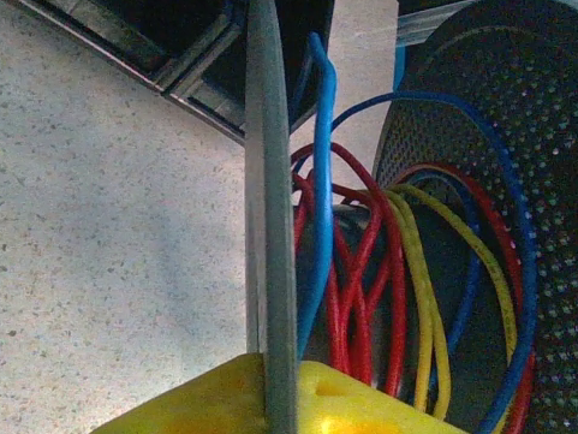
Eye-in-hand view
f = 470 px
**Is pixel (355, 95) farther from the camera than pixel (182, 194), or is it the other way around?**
Pixel (355, 95)

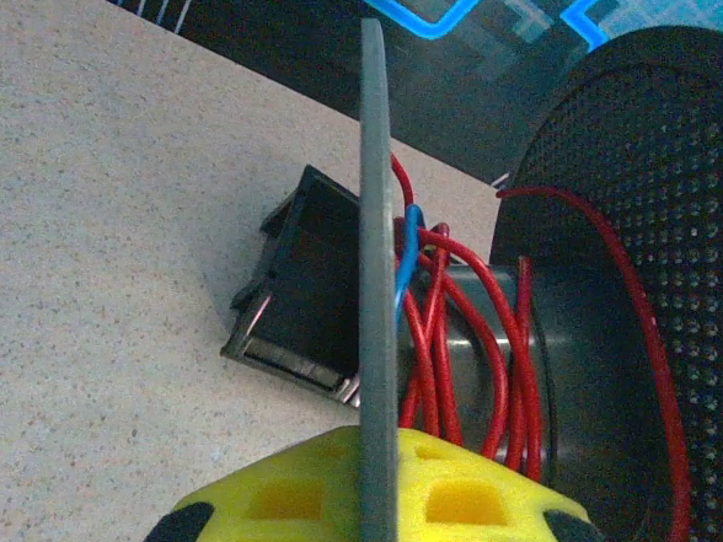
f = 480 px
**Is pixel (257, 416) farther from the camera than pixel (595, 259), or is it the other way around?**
Pixel (257, 416)

